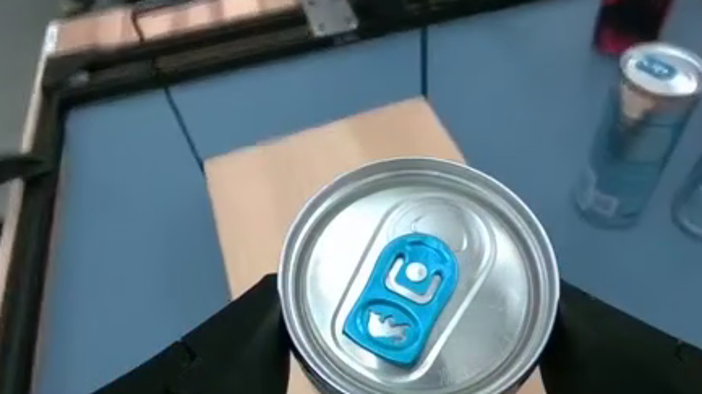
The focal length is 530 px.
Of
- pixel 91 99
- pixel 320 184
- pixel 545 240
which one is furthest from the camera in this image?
pixel 91 99

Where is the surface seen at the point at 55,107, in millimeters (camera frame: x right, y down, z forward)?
(-312, -94, 563)

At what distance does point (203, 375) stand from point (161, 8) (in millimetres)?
739

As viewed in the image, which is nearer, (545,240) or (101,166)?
(545,240)

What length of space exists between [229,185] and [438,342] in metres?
0.35

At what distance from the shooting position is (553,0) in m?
0.64

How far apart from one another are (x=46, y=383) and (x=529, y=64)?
0.53 metres

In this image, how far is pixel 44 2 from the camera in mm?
2564

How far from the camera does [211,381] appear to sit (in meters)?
0.06

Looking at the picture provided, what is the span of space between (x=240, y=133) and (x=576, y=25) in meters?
0.40

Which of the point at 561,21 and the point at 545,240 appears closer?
the point at 545,240

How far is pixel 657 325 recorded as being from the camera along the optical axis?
36.0 cm

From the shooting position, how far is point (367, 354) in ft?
0.29

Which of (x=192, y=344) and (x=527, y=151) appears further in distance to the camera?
(x=527, y=151)

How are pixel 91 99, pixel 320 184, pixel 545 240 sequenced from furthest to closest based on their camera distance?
pixel 91 99 → pixel 320 184 → pixel 545 240

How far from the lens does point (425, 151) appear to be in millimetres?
428

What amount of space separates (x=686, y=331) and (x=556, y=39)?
358mm

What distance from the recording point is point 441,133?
44.1 cm

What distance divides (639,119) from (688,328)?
15.5cm

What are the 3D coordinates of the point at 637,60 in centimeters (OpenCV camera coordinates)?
(18.3, -8.7, 32.9)

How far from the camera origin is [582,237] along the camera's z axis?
0.41m

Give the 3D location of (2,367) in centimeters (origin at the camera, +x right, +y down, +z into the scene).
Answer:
(-24.4, 11.9, 36.7)

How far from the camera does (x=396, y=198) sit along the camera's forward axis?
106 mm
